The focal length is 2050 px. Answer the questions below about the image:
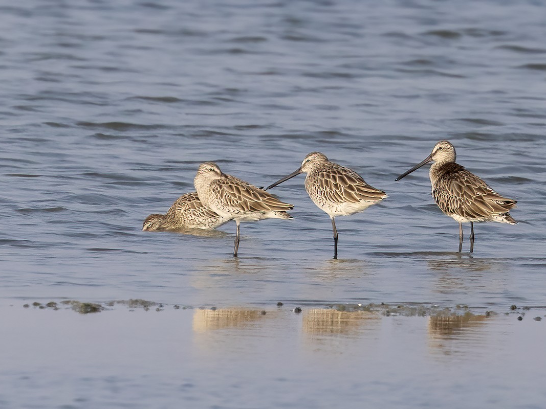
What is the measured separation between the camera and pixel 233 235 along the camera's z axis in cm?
2151

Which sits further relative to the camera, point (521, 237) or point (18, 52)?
point (18, 52)

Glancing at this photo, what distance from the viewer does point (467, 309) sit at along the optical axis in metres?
13.9

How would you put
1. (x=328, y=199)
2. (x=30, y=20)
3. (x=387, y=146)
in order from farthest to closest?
(x=30, y=20) > (x=387, y=146) > (x=328, y=199)

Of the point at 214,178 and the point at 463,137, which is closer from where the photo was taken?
the point at 214,178

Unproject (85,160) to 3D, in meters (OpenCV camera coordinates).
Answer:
(-2.58, -0.61, 28.17)

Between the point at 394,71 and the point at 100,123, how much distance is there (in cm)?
1190

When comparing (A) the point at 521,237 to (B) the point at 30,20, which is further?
(B) the point at 30,20

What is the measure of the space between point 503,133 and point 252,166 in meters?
7.20

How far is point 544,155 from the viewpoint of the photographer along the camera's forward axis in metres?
30.6

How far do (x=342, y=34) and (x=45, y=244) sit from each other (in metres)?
33.7

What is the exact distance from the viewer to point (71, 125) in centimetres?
3281

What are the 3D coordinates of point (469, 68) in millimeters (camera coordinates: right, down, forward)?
(4331, -3006, 45195)

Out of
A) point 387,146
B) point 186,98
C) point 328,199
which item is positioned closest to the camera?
point 328,199

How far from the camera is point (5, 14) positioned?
53333 millimetres

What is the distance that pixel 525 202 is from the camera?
81.0 feet

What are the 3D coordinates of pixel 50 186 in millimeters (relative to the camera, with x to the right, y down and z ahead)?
(-2664, -218, 24589)

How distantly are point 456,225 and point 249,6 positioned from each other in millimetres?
36770

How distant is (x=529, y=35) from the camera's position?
5307cm

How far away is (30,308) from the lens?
1331 centimetres

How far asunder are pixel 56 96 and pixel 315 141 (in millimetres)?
6851

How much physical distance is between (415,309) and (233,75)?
93.1 feet

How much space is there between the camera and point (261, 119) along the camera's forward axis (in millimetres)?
34468
